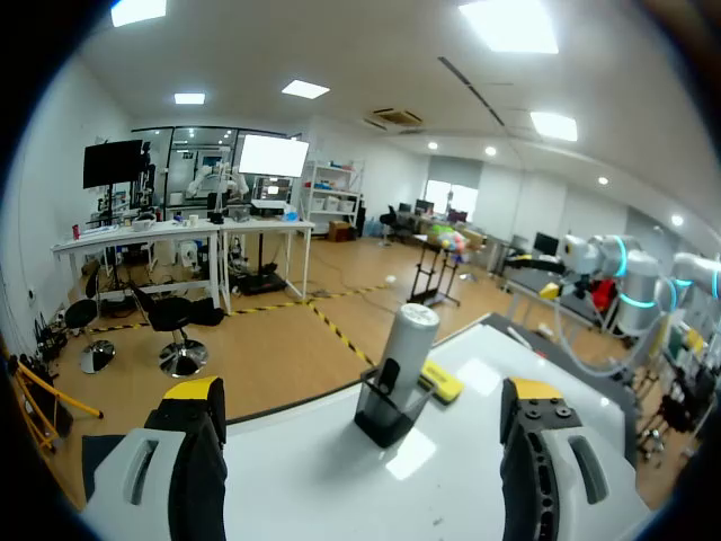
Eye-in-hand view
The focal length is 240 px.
Input: Which is further into the scene, the probe located at column 407, row 346 or the surface at column 313, row 291?
Output: The surface at column 313, row 291
Input: what is distance of the surface at column 473, row 247 to the camera
Measure in feet.
Output: 7.9 feet
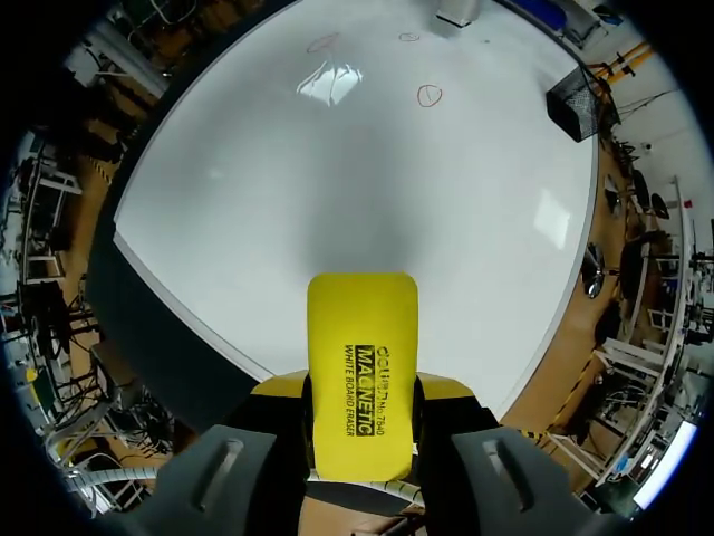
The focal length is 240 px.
Input: Which is further into the scene, the surface at column 290, row 201 or the surface at column 324, row 437?
Output: The surface at column 290, row 201
Input: what is distance of the eraser located at column 362, row 357 to the camera
Measure in feet.
Output: 0.3 feet
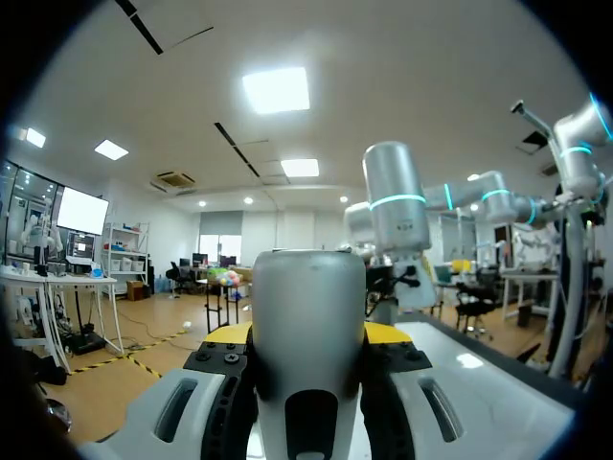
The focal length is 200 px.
Input: Which is further into the scene, the surface at column 430, row 104 or the surface at column 420, row 238?
Output: The surface at column 430, row 104
Input: what is distance of the surface at column 173, row 159 to the camera
Measure in feet.
Output: 8.7 feet
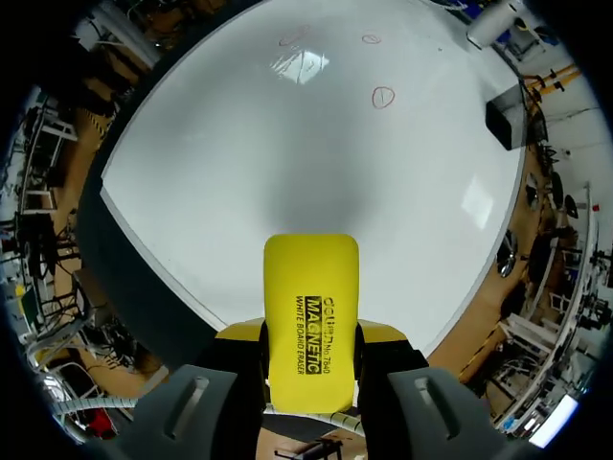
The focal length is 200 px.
Input: Which is further into the scene, the surface at column 209, row 308 or the eraser located at column 311, row 317?
Output: The surface at column 209, row 308
Input: what is distance of the surface at column 262, row 220 to the camera
Measure in feet.
Output: 0.7 feet
